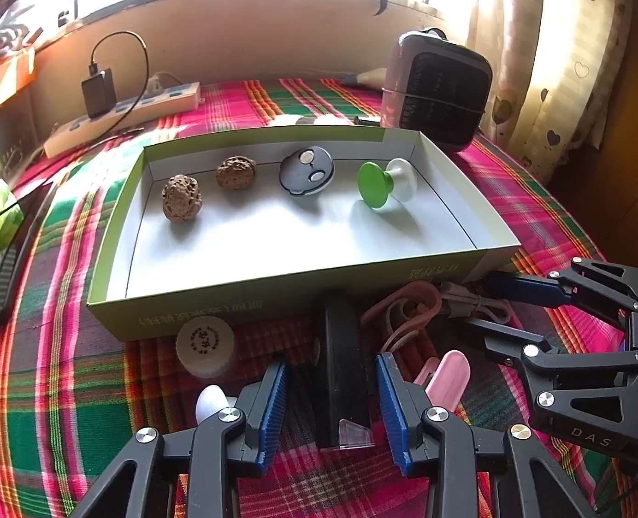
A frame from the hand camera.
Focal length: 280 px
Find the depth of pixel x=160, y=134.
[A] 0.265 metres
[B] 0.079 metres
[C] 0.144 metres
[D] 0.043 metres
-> A
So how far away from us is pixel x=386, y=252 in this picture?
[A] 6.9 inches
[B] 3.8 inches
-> A
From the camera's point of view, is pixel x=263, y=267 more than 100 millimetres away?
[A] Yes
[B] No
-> A
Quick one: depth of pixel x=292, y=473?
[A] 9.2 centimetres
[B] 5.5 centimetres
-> A
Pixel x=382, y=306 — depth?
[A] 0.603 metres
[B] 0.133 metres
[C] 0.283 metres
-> B
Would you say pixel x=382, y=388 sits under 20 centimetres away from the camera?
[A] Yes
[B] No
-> A
